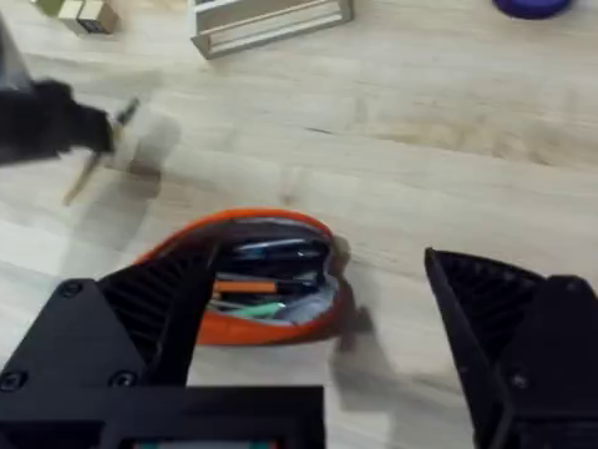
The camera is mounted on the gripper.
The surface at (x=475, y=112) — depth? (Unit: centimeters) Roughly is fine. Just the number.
46
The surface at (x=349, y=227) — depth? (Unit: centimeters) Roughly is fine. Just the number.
46
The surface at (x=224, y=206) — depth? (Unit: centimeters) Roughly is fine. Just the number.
50
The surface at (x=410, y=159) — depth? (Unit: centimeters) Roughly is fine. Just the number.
46
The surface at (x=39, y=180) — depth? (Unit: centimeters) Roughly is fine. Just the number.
58
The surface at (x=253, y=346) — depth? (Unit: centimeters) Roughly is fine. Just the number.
45
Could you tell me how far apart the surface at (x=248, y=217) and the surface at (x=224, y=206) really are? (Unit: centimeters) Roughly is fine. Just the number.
12
